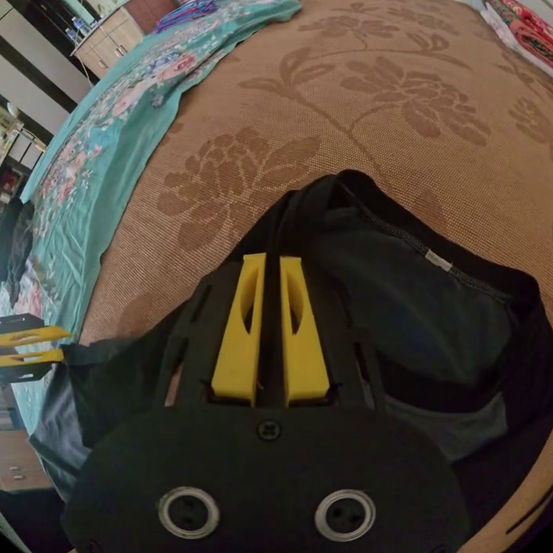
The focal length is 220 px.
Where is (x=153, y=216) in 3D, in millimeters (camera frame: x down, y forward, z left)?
(-76, 250, 161)

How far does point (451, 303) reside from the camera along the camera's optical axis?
145 millimetres

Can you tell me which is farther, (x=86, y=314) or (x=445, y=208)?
(x=86, y=314)

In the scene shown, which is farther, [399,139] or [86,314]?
[86,314]

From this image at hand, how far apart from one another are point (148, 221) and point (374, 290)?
0.272m

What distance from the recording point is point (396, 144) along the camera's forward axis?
0.190 meters

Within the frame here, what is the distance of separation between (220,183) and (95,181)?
30.2 cm

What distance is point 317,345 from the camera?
2.92 inches

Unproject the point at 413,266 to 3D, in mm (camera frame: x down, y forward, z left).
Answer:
(-6, 160, -112)

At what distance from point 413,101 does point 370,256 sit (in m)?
0.230

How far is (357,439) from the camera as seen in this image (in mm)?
46

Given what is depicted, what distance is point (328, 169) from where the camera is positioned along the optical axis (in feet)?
0.671

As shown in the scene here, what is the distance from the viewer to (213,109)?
267 mm

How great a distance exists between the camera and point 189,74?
310mm

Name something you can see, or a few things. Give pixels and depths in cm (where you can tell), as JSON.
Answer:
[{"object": "mat", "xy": [396, 95], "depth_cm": 20.1}, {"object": "wooden cabinet", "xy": [125, 26]}, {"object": "t-shirt", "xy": [434, 301], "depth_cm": 15.0}]

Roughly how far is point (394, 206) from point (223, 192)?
17.9cm

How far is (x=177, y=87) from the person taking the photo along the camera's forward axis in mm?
306
